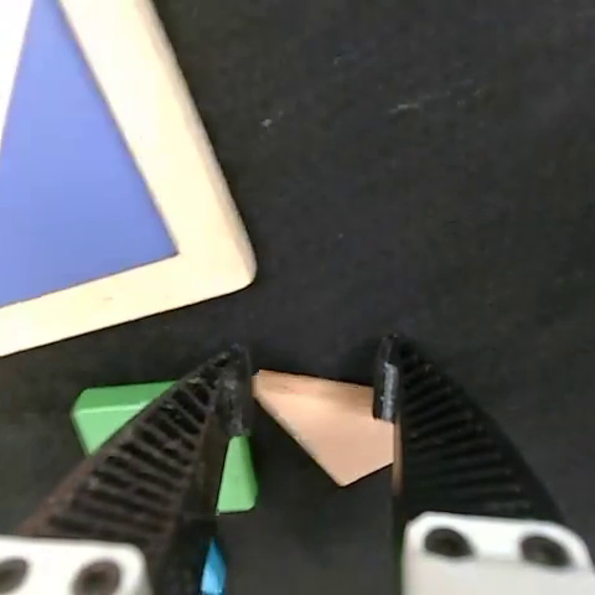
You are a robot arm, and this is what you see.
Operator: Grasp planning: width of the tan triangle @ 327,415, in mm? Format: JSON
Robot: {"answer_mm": 20}
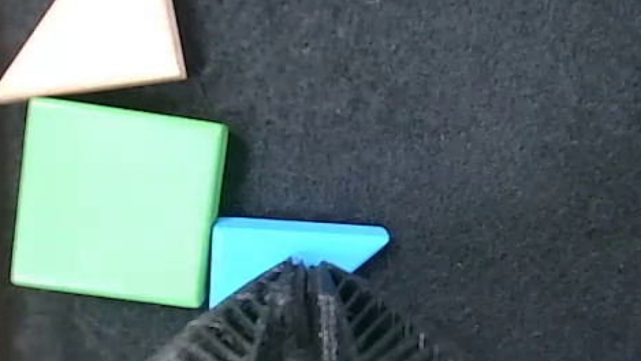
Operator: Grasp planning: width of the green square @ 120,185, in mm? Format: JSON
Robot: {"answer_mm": 37}
